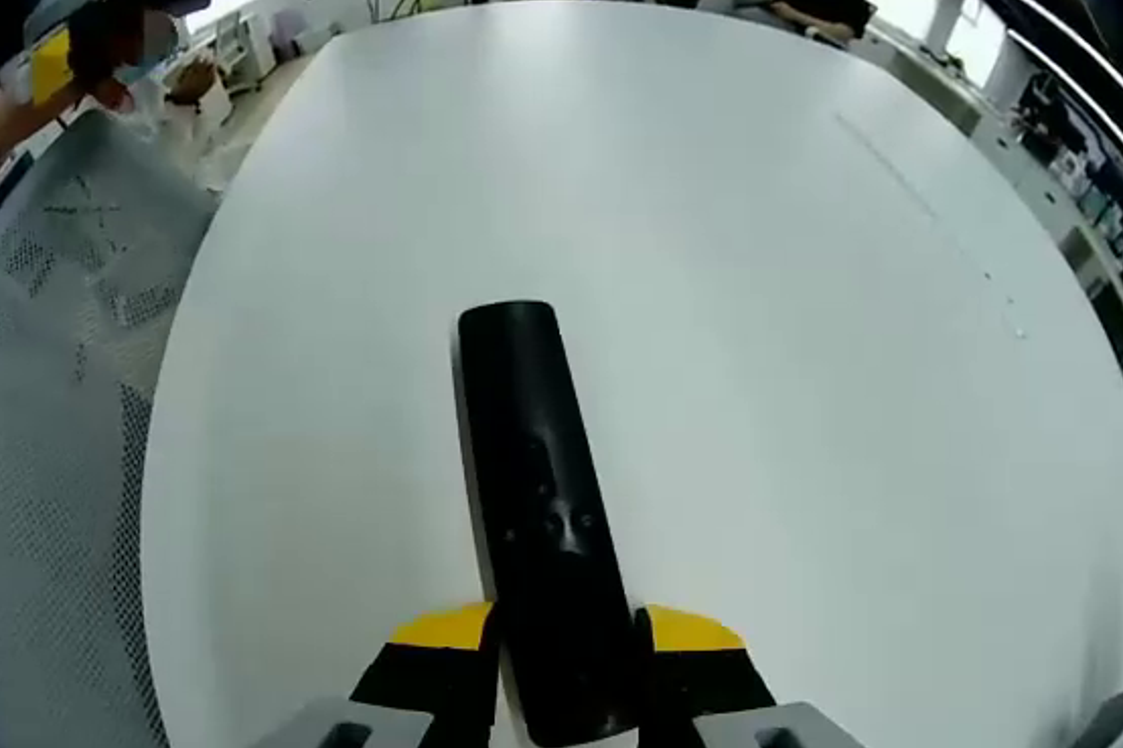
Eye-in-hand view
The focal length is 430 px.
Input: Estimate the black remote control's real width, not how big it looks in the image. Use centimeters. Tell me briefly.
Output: I'd say 3.5 cm.
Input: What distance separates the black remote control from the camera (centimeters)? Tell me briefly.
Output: I'd say 10.8 cm.
